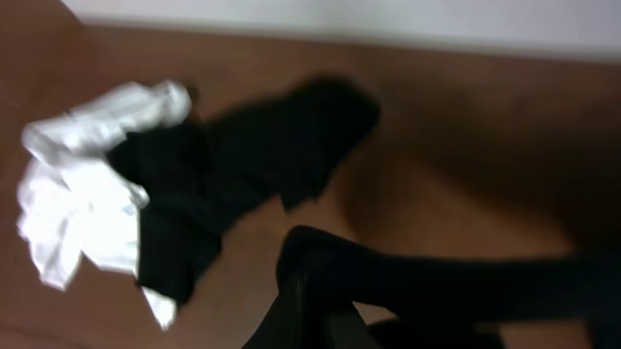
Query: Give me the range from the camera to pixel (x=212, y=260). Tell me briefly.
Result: In camera coordinates, pixel (x=212, y=260) has a depth of 0.444m.
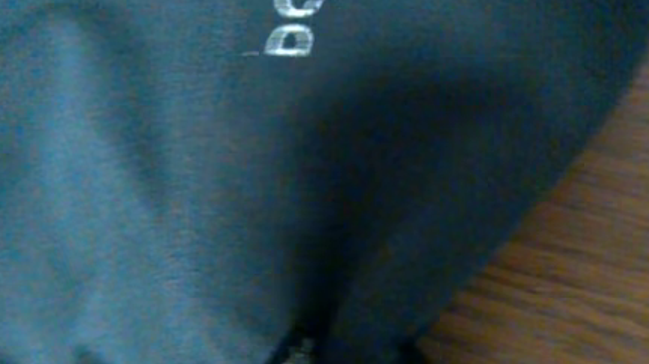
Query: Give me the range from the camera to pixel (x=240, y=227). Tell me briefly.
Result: In camera coordinates, pixel (x=240, y=227) has a depth of 0.096m.
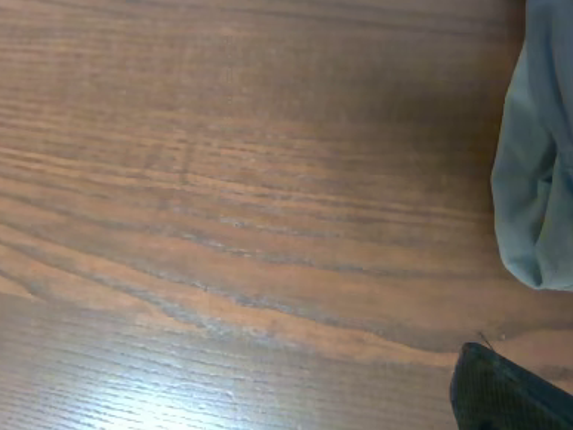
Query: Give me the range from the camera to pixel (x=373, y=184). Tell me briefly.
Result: In camera coordinates, pixel (x=373, y=184) has a depth of 0.279m.
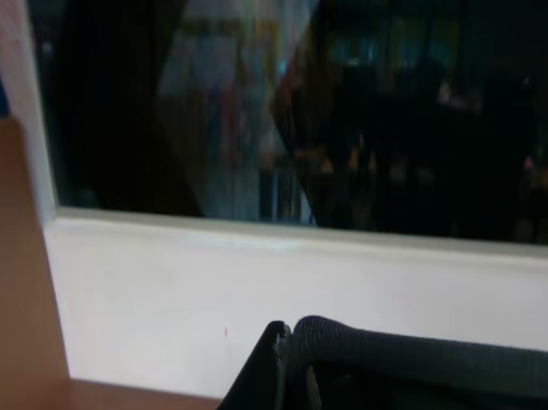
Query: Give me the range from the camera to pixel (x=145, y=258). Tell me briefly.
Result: In camera coordinates, pixel (x=145, y=258) has a depth of 0.765m.
